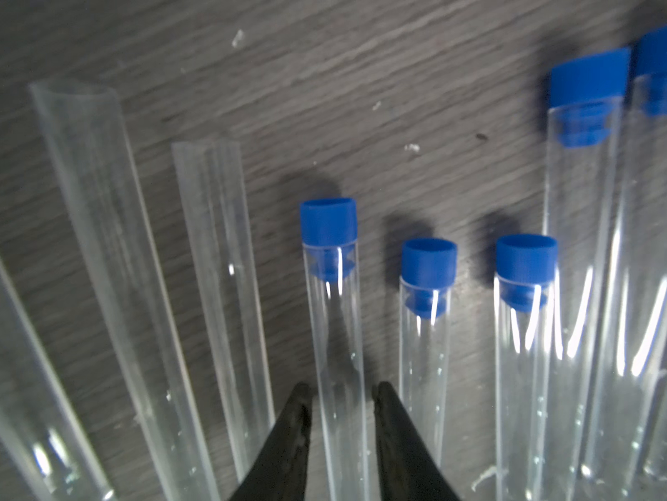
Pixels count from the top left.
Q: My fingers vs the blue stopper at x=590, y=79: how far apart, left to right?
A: right: 66 mm
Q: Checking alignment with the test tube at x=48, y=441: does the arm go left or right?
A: left
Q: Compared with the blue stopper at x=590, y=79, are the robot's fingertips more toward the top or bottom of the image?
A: bottom
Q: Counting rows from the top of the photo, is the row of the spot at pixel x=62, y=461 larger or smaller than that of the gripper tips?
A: larger
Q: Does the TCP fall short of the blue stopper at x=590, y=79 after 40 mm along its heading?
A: nope
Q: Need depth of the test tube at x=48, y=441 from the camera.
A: 93 mm
